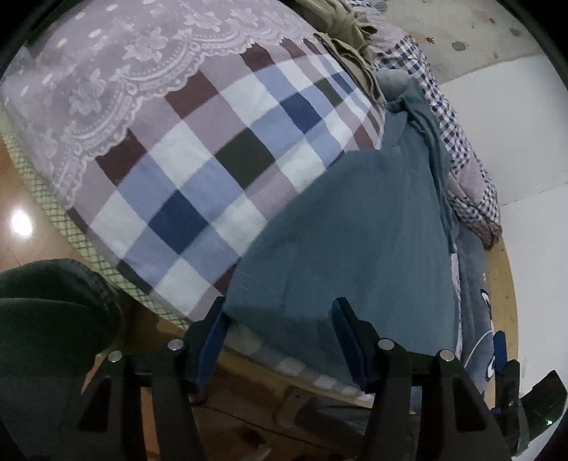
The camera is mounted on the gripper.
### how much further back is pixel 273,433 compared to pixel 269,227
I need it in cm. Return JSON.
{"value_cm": 43.2}

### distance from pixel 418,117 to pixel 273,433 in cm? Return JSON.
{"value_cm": 96.3}

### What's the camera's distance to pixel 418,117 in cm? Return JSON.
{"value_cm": 28.8}

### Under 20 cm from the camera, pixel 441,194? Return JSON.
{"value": false}

